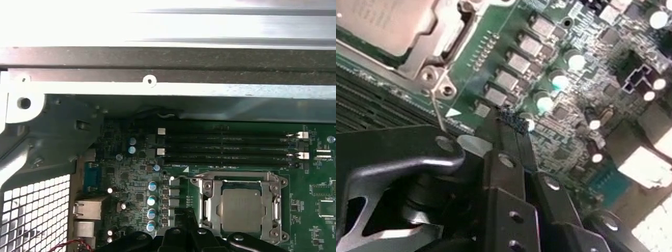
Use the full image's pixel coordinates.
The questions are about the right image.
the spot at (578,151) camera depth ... 23.8 centimetres
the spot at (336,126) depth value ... 22.1 centimetres
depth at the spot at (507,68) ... 20.8 centimetres
